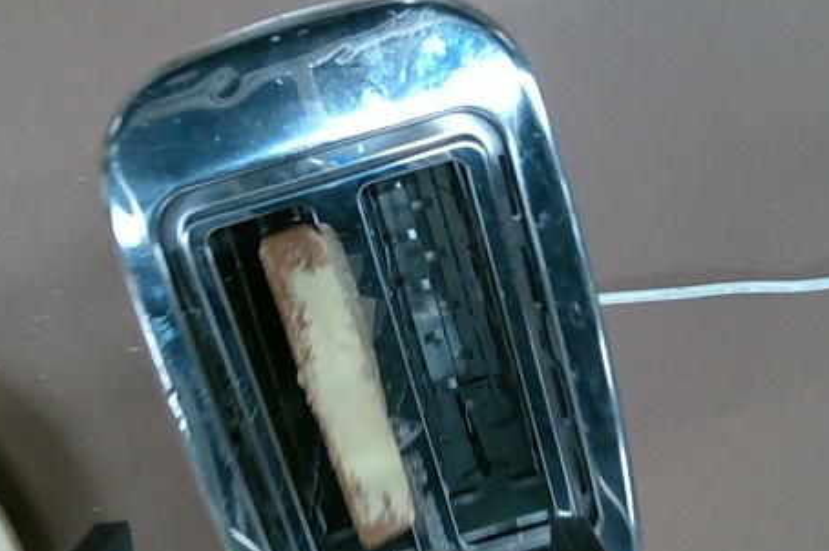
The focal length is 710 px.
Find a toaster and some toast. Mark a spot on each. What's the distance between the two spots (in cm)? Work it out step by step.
Toaster: at (349, 90), depth ≈ 22.6 cm
Toast: at (362, 427), depth ≈ 21.8 cm
Difference across the image ≈ 10.6 cm
Depth difference = 22.6 − 21.8 = 0.8 cm
Distance = √(difference across the image² + depth difference²) = √(10.6² + 0.8²) = 10.6 cm
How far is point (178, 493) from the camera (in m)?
0.447
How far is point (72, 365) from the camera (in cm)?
42.7
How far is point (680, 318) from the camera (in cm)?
43.4
